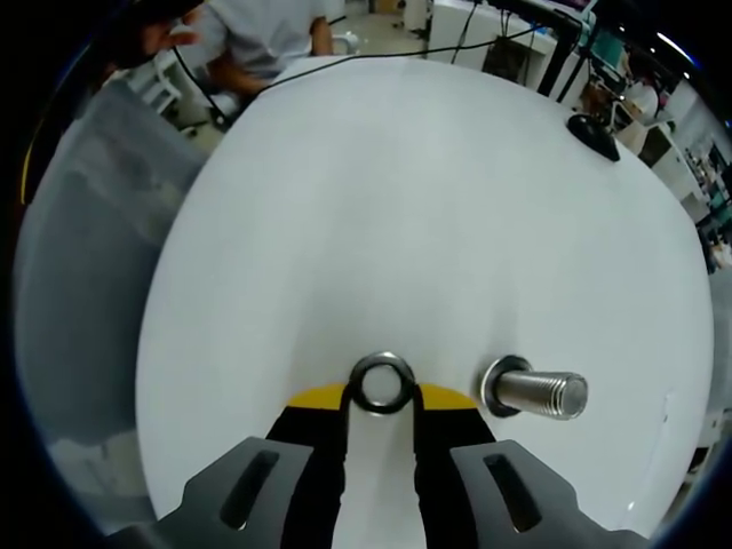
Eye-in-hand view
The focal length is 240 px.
distance from camera to pixel 259,380 (cm)?
12.3 centimeters
checking depth order, pixel 288,334 or pixel 492,412 nearer the camera?
pixel 492,412
Which is farther from the spot the photo was taken from, pixel 296,178 or pixel 340,379?
pixel 296,178
What is the depth value of pixel 485,211 (cm)?
15.5 centimeters
For this image, determine the depth of pixel 539,225. Report lengths in cm.
15.1 centimeters
